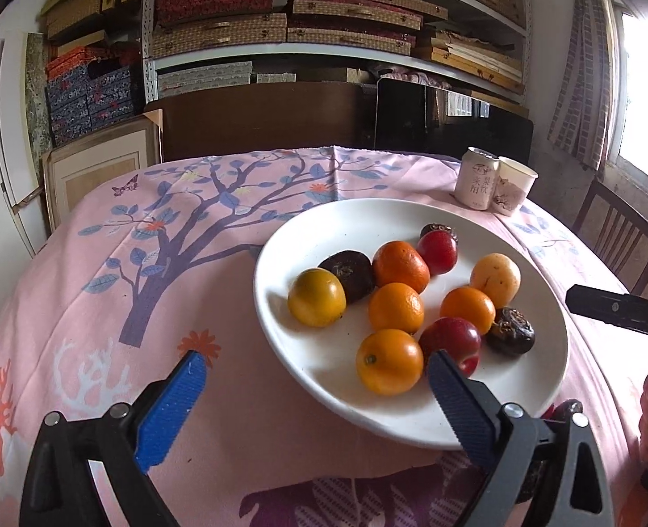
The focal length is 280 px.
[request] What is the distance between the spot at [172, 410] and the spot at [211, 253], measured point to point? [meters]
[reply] 0.194 m
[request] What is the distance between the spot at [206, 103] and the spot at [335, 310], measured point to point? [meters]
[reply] 1.069 m
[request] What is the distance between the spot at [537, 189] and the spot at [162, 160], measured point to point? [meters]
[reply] 1.866 m
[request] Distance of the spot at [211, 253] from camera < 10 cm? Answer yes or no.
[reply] no
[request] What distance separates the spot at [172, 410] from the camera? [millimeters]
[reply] 73 mm
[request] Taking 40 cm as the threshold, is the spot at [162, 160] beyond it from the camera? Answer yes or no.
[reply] yes
